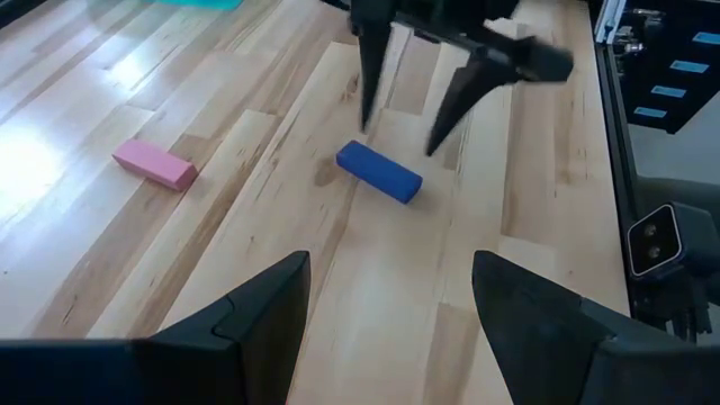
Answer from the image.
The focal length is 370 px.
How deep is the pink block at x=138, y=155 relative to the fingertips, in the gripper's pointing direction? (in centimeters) The pink block at x=138, y=155: 22 centimeters.
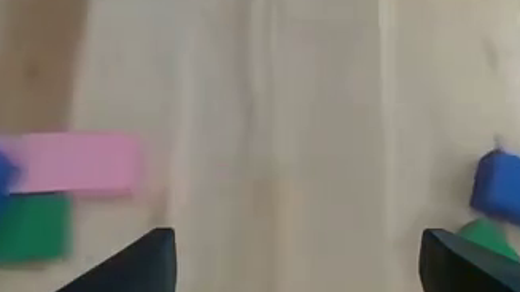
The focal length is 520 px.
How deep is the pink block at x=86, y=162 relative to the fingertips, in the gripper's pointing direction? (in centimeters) The pink block at x=86, y=162: 9 centimeters.
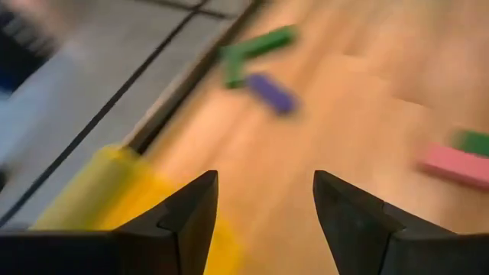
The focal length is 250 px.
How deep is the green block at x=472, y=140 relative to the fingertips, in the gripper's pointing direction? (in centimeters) The green block at x=472, y=140: 12 centimeters.
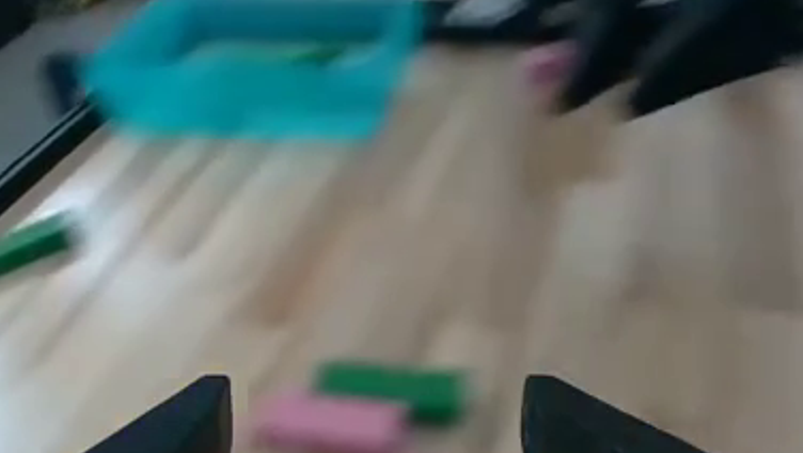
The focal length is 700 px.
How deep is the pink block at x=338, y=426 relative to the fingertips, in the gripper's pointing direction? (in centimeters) The pink block at x=338, y=426: 19 centimeters.
